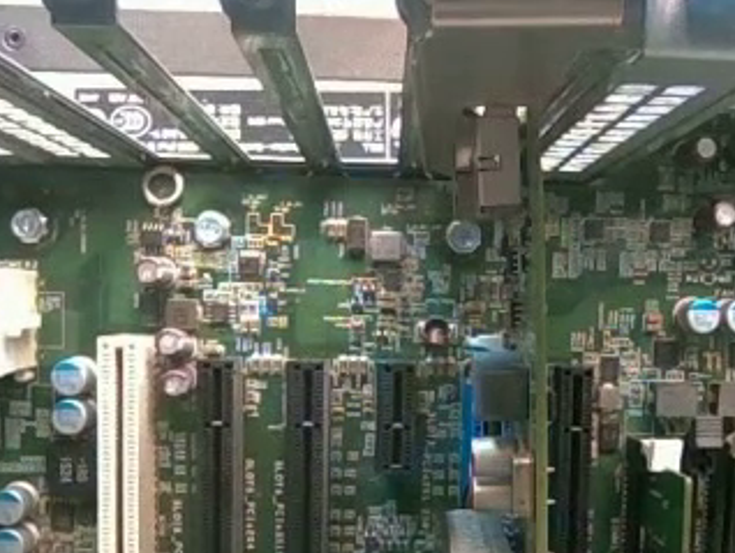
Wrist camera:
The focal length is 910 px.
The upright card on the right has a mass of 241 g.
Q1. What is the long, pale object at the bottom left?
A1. A white expansion slot

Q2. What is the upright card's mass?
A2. The upright card has a mass of 241 g.

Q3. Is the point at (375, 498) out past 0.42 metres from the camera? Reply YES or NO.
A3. NO

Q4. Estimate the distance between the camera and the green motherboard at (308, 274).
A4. ~0.216 metres

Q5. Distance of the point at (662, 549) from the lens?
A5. ~0.190 metres

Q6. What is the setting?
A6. Inside a computer case

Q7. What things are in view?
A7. A green circuit board with black and white slots, capacitors, small chips, screws, an upright card and metal case parts.

